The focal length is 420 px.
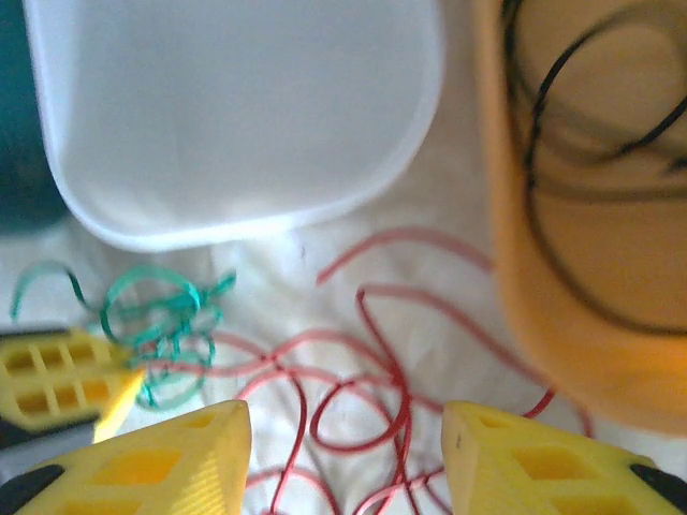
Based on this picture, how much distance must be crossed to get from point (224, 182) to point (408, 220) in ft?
0.323

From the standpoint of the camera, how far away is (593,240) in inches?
7.04

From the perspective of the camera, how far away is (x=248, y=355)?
22.5 cm

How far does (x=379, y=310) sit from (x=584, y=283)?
9.1cm

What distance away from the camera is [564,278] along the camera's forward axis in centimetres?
18.2

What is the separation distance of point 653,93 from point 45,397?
0.893 ft

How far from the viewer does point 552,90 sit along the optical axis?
181 millimetres

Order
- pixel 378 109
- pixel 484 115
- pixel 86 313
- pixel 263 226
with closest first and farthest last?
pixel 263 226 < pixel 484 115 < pixel 378 109 < pixel 86 313

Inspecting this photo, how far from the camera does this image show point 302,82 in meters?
0.212

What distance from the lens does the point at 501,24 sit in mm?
186

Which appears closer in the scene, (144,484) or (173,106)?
(144,484)

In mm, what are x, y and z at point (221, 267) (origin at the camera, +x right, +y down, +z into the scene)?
(-66, 3, 228)

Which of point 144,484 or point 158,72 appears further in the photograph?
point 158,72

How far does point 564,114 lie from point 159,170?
0.199 metres

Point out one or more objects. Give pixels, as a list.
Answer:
- orange bin (515, 268)
- black cable (530, 163)
- red cable (370, 376)

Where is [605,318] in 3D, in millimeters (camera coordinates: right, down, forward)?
(111, 24, 178)

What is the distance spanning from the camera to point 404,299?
0.666 ft

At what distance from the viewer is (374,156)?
20.1 centimetres
